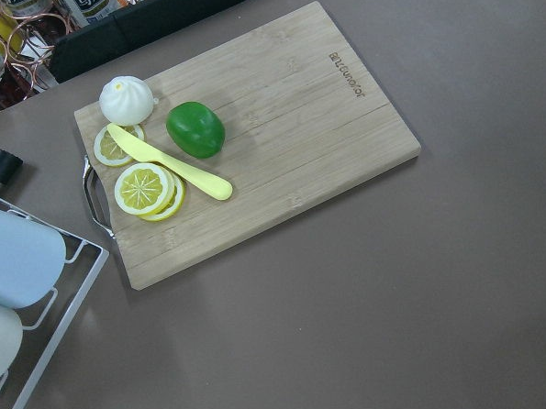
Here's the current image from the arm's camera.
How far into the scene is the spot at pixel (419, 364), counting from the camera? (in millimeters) 380
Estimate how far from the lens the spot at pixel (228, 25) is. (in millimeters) 555
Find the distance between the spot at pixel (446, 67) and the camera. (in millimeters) 493
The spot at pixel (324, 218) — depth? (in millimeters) 443
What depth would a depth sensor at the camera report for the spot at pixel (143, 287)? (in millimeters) 427
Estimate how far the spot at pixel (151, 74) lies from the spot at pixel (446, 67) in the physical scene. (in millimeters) 355
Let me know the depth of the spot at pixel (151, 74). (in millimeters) 539
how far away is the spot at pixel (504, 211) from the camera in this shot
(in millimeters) 423
